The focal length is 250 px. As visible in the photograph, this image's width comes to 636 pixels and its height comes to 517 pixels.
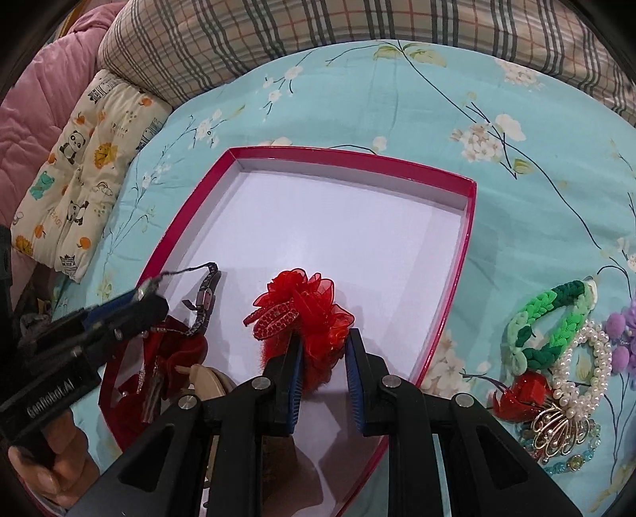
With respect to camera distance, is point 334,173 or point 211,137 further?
point 211,137

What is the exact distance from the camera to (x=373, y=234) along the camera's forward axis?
0.149m

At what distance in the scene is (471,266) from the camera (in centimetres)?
13.0

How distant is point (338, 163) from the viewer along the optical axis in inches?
6.35

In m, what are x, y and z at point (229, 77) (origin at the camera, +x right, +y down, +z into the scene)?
(-0.155, -0.326, 0.291)

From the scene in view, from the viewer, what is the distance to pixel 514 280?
0.387 feet

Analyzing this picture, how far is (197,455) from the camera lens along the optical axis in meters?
0.050

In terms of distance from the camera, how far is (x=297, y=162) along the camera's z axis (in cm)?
17.9

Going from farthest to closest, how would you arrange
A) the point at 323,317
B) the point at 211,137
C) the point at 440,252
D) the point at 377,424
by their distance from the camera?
the point at 211,137, the point at 440,252, the point at 323,317, the point at 377,424

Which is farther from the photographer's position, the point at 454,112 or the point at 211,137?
the point at 211,137

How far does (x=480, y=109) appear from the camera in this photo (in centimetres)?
14.5

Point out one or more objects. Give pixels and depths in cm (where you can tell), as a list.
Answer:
- pearl bracelet (592, 353)
- floral turquoise bedsheet (537, 191)
- red flower hair clip (306, 314): 10.8 cm
- gold filigree clip (560, 430)
- green braided band (544, 318)

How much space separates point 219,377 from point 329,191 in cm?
14.4

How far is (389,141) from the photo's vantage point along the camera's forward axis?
6.63 inches

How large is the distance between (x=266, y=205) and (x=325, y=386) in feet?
0.459

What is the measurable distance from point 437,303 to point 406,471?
9.5 cm

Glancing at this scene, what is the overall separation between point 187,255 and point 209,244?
0.027 m

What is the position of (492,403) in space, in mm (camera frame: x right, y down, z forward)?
(91, 70, 95)
